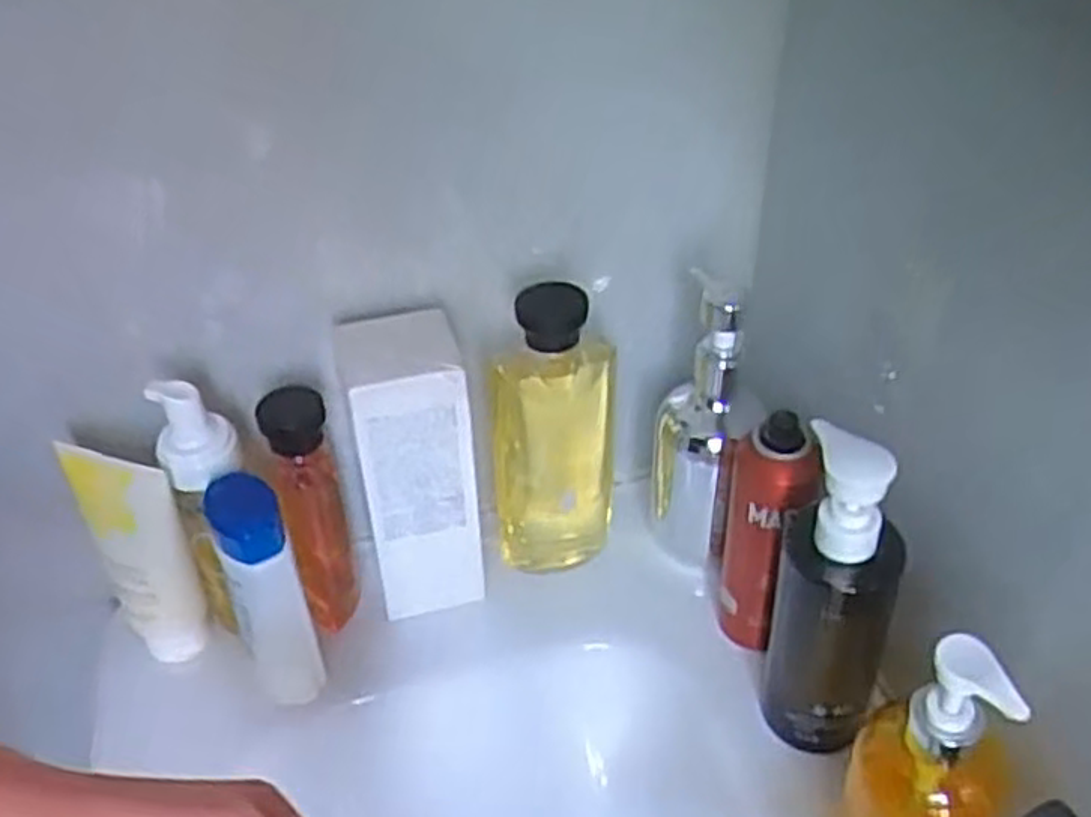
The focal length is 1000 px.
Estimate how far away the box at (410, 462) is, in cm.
63.6
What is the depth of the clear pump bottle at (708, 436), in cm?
65.8
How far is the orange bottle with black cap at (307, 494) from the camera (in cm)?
63.6
